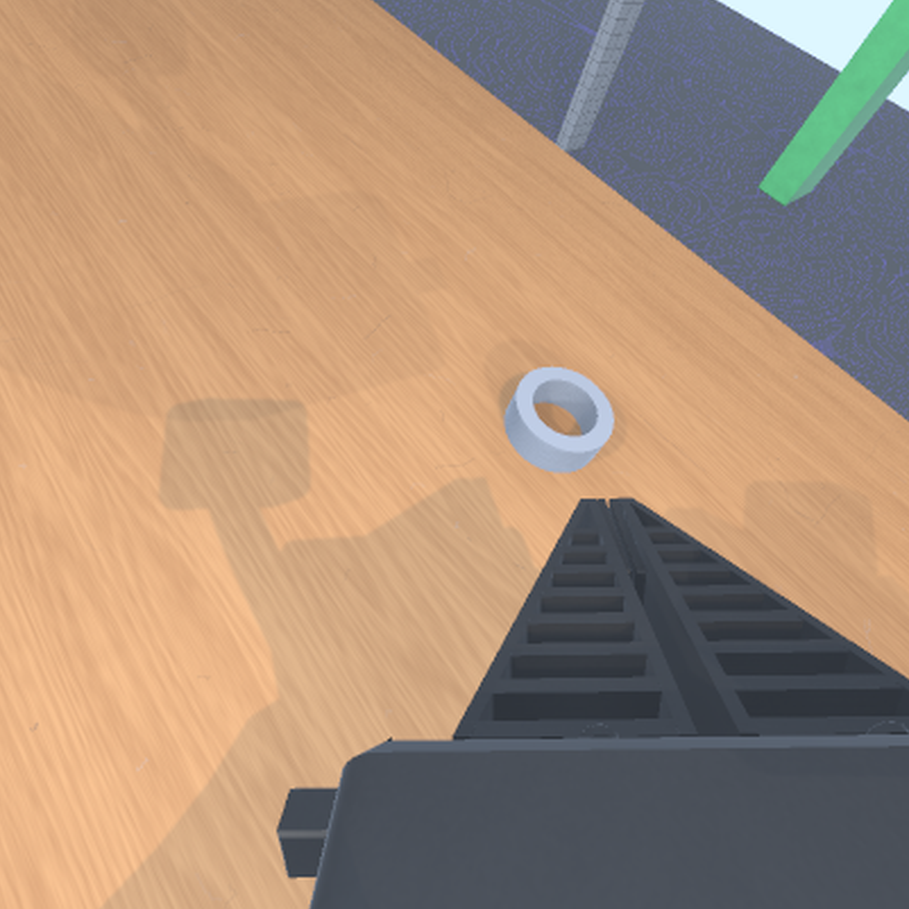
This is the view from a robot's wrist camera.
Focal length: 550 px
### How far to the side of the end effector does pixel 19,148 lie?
left 27.7 centimetres

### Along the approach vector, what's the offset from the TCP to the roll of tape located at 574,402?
13.1 centimetres

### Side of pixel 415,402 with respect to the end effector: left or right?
left

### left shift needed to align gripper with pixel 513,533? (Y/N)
Y

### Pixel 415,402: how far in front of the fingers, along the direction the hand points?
11.8 centimetres

